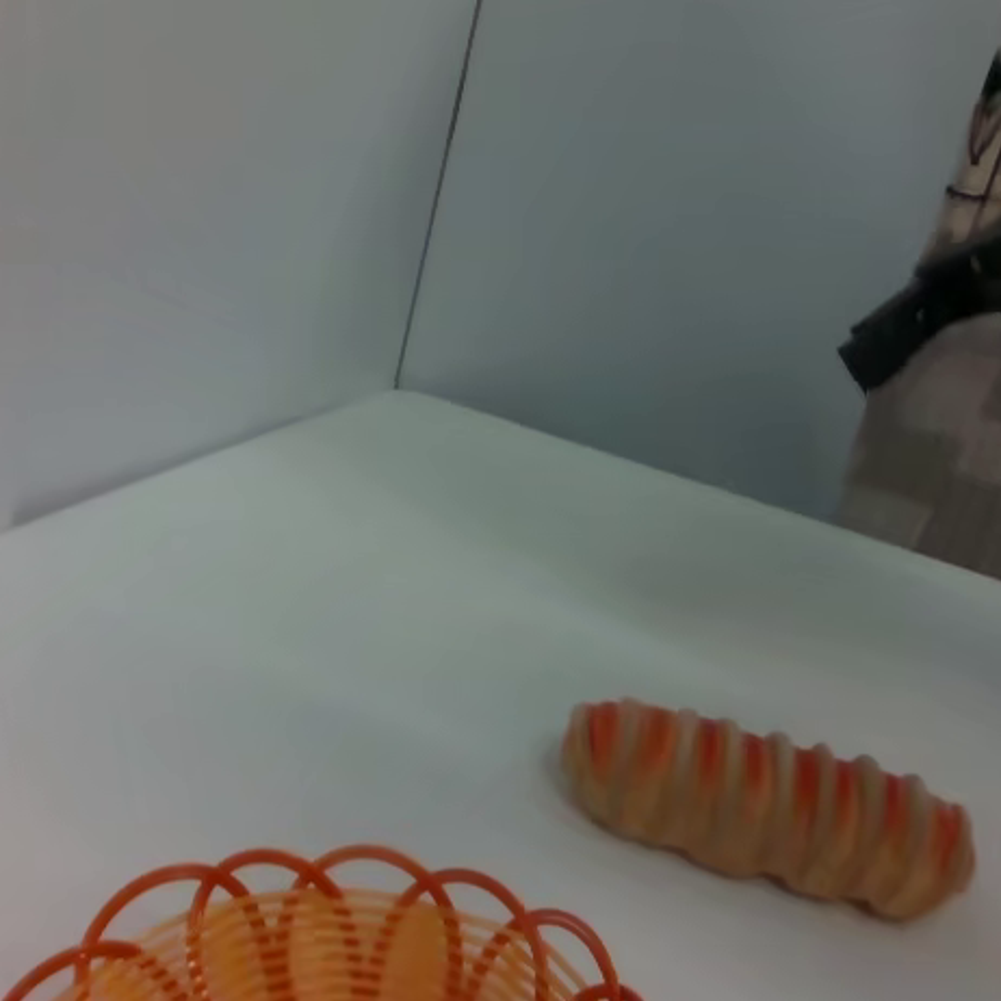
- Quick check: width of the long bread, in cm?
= 4.8
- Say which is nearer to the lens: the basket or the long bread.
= basket
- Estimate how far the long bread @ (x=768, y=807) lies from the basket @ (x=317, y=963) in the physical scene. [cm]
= 17.7
